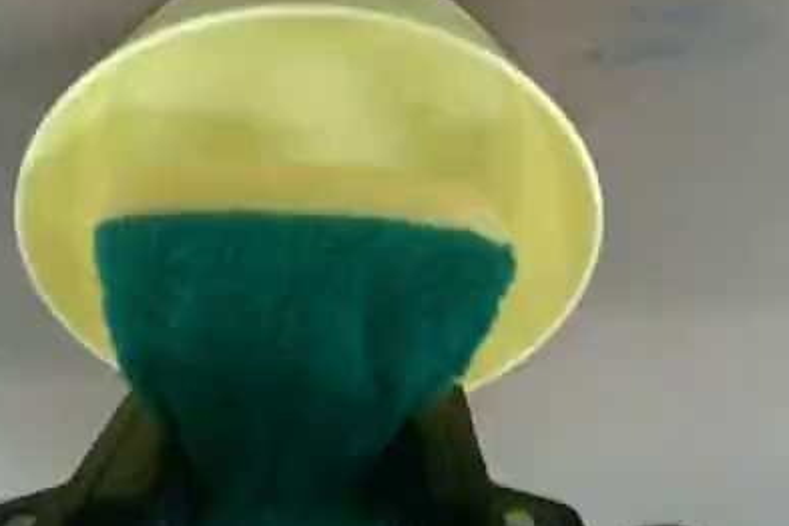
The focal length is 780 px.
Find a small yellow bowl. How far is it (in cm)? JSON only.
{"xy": [330, 65], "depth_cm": 17.6}
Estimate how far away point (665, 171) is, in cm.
20.7
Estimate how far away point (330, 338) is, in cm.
11.8
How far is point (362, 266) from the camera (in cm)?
11.7
